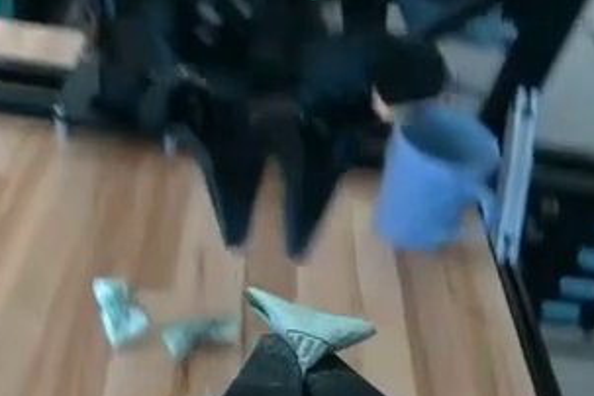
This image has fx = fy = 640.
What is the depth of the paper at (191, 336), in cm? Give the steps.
Actual size ≈ 6.0 cm
Edges: (165, 345), (238, 322)
Size in the image = √((238 - 165)² + (345 - 322)²) = 77 px
Depth = focal length · actual size / size in the image = 640 · 6.0 / 77 = 49.9 cm
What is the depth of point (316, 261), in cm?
54.8
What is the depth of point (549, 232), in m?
0.693
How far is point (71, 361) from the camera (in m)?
0.440
